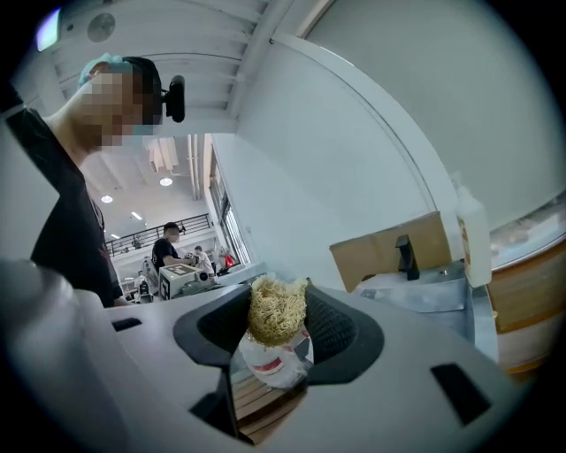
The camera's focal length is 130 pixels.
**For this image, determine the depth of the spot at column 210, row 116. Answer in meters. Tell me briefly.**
Depth: 1.297 metres.

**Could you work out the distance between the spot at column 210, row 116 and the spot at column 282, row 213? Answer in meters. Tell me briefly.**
About 1.549 metres.

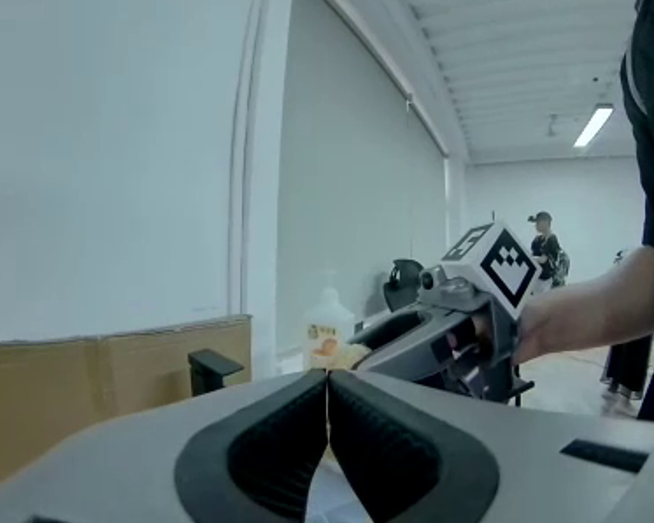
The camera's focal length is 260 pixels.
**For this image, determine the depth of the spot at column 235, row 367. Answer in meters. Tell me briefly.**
Depth: 0.368 metres.

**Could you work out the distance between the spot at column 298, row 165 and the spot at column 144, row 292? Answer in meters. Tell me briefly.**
About 0.926 metres.

